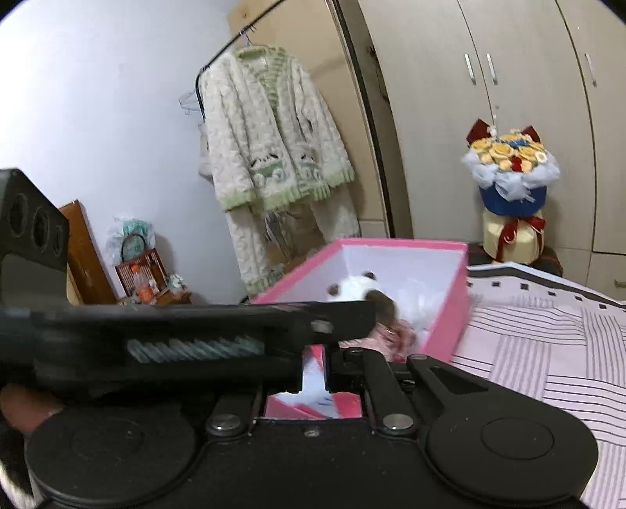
What depth would a depth sensor at the camera report for point [500, 283], in cm?
Answer: 43cm
Please identify which of point [475, 206] and point [367, 143] is nearest the camera.
Answer: point [475, 206]
Which would the camera see as farther away: point [195, 289] or point [119, 240]?
Answer: point [195, 289]
How far are point [475, 206] and point [119, 240] from each other, in cm?
Answer: 147cm
